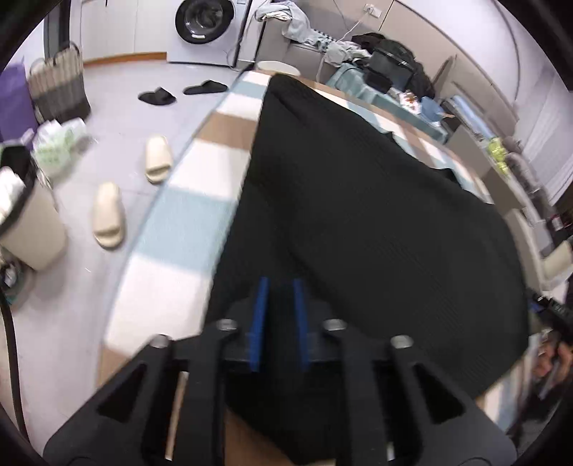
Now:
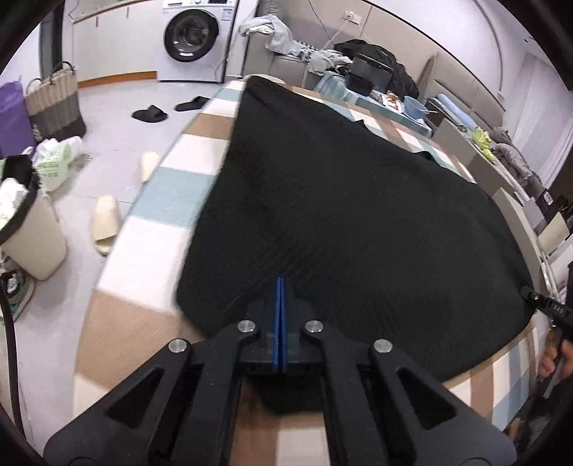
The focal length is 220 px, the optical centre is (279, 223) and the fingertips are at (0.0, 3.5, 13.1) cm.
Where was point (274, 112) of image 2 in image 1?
[300, 119]
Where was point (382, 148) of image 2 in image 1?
[407, 163]
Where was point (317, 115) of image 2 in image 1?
[343, 123]
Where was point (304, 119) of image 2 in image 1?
[329, 127]
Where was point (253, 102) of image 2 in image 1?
[278, 106]
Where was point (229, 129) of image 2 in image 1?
[249, 135]
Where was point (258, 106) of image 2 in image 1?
[285, 110]
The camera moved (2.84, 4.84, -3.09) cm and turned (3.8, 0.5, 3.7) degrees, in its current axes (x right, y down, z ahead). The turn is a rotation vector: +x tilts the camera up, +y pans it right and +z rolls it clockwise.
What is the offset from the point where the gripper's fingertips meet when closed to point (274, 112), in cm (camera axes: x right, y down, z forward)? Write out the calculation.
Same point in image 1: (300, 119)
Lens distortion: too large to triangulate
Depth ≈ 26.7 cm
Right of the camera ≈ -0.7 cm
Down from the camera ≈ -14.7 cm
Offset = (right, down, depth) - fingertips = (-0.7, -14.7, 26.7) - (0.0, 3.5, 13.1) = (-0.7, -18.2, 13.6) cm
If I closed now, would that point be between the fingertips? no
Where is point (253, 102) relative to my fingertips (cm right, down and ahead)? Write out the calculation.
Same point in image 1: (278, 106)
Lens distortion: too large to triangulate
Depth ≈ 27.1 cm
Right of the camera ≈ -3.7 cm
Down from the camera ≈ -16.7 cm
Offset = (right, down, depth) - fingertips = (-3.7, -16.7, 27.1) - (0.0, 3.5, 13.1) = (-3.7, -20.2, 14.0) cm
If I closed now, would that point be between the fingertips? no
